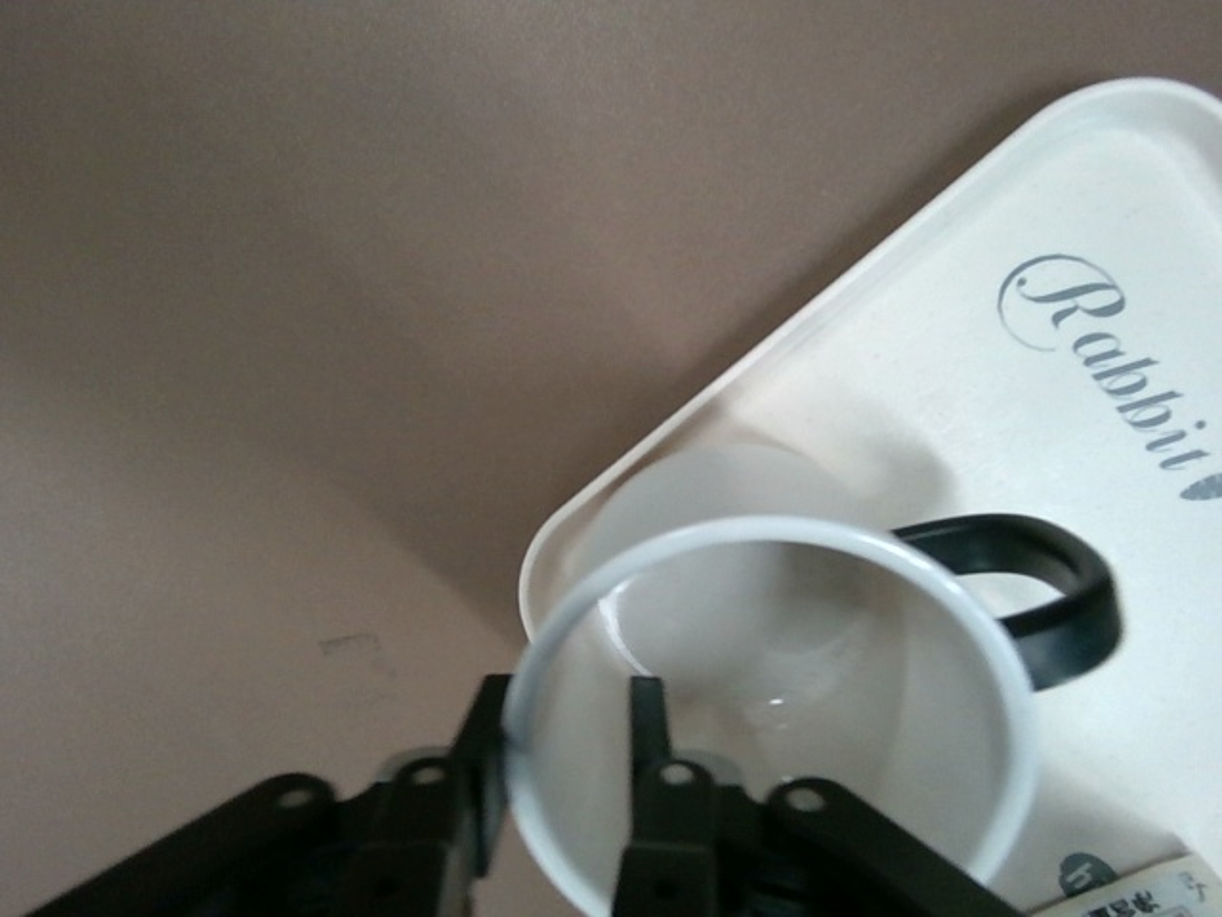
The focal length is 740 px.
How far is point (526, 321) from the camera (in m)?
0.208
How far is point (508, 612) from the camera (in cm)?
22.8
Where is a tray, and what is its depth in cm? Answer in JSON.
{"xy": [1016, 358], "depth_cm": 19.7}
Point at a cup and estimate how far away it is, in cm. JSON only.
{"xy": [821, 644], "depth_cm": 21.2}
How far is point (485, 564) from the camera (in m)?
0.225
